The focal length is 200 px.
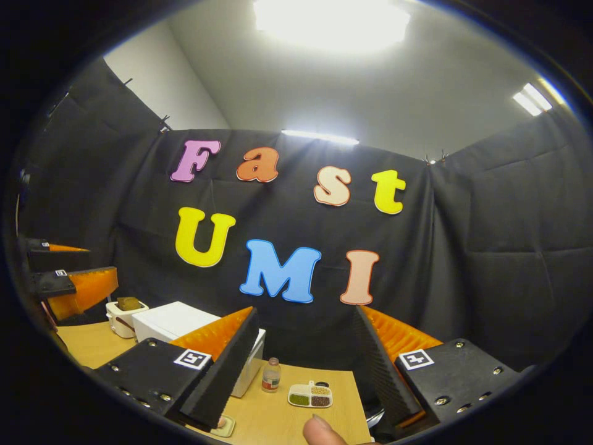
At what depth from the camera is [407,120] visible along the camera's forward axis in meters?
1.84

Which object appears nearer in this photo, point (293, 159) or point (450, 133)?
point (293, 159)

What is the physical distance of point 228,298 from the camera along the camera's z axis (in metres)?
0.79

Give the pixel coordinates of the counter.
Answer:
[281, 420]

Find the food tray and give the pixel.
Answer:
(224, 424)

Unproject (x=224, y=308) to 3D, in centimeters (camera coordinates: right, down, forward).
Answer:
(-33.2, 43.6, 77.9)

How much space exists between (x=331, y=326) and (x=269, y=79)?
8.374 ft

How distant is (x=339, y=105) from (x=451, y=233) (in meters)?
2.08

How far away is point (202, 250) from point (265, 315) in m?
0.44

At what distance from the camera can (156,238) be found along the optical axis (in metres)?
0.85

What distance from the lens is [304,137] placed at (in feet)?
3.44

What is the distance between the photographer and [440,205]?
81.8 centimetres

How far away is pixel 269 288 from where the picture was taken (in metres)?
0.81

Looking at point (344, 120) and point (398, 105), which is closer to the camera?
point (398, 105)

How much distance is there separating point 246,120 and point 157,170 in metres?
2.06

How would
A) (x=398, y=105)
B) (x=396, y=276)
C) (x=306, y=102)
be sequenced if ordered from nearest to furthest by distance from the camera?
(x=396, y=276)
(x=398, y=105)
(x=306, y=102)

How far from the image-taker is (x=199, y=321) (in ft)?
1.87

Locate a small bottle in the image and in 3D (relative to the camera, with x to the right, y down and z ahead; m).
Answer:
(271,375), at (-0.086, 0.529, 0.429)

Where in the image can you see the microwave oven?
[176, 321]

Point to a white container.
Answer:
(124, 315)

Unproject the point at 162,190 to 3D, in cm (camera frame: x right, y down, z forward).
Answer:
(-75.9, -20.6, 91.7)

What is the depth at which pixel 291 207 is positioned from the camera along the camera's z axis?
0.92 metres
